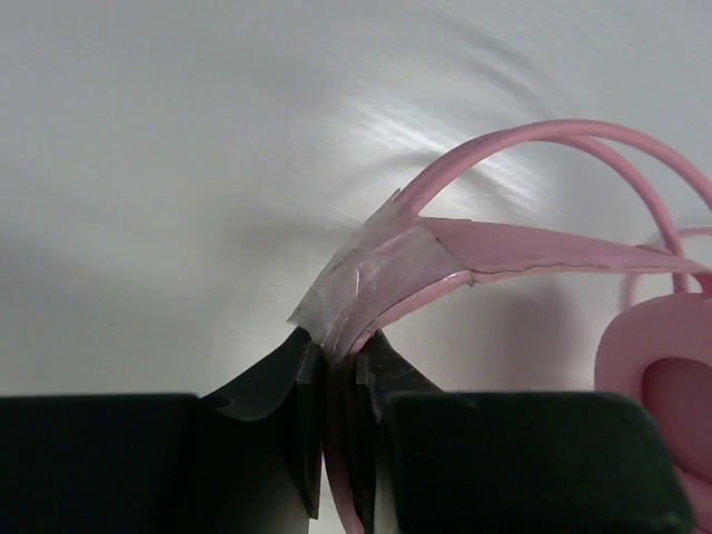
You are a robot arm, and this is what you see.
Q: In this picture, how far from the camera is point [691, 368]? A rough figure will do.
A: About 0.17 m
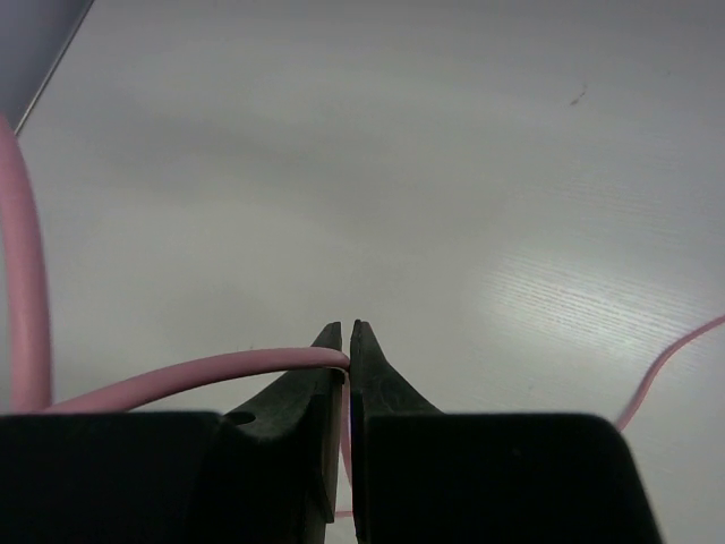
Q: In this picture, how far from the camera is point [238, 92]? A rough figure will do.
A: About 0.51 m
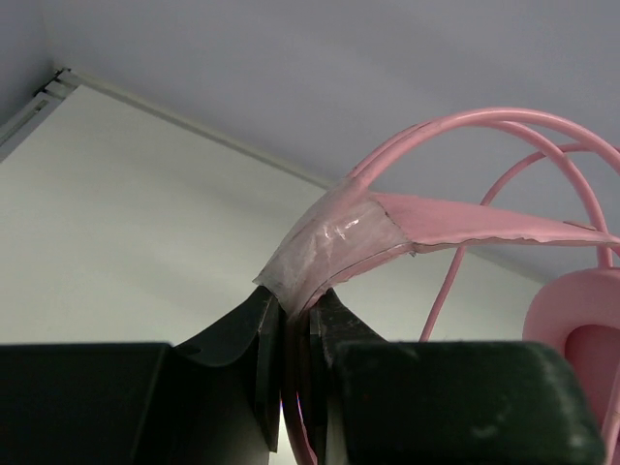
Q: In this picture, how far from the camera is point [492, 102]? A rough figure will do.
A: About 0.47 m
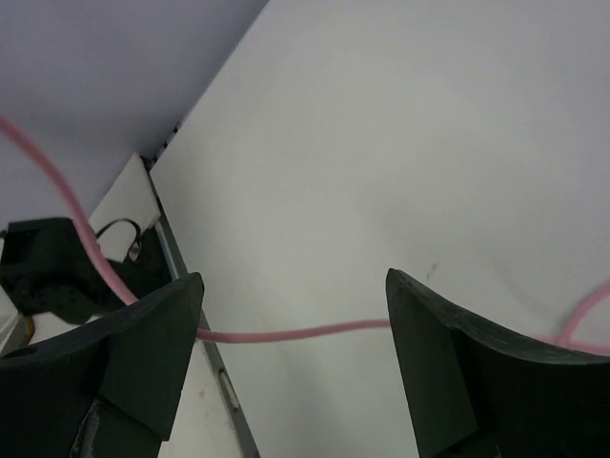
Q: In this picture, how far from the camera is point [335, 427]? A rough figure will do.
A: About 0.25 m
